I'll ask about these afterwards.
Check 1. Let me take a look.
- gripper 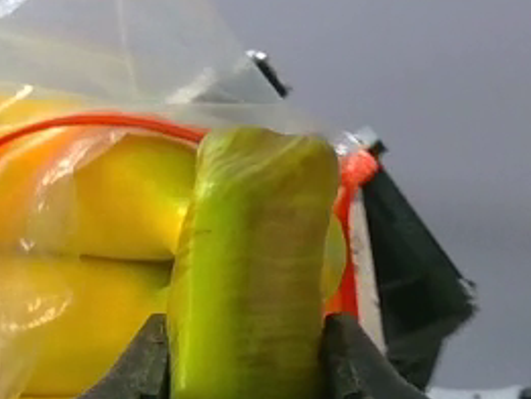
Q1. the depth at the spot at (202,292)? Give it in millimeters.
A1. 113

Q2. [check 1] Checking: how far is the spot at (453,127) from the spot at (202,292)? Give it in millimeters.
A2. 684

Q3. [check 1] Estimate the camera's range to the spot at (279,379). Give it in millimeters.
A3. 112

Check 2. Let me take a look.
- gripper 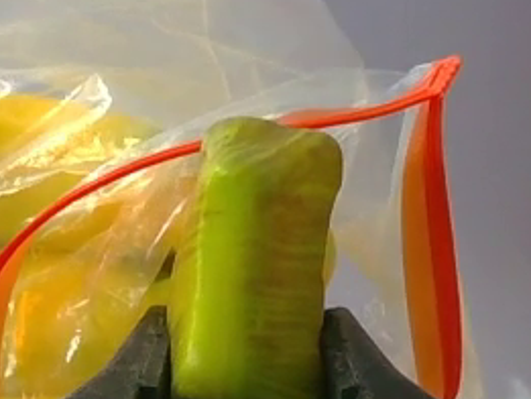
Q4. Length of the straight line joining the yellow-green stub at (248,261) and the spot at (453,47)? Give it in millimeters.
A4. 729

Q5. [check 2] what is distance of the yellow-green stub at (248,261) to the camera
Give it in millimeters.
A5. 110

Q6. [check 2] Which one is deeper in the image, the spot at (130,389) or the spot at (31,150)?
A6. spot at (31,150)

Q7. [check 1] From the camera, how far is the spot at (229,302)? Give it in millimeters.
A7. 112

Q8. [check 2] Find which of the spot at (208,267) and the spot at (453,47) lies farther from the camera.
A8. spot at (453,47)

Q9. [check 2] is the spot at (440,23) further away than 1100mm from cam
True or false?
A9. False.

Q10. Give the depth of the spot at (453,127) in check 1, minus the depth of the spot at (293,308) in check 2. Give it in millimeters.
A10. 656

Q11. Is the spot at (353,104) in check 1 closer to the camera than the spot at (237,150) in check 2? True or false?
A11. False.

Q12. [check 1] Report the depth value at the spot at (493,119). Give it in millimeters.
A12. 755

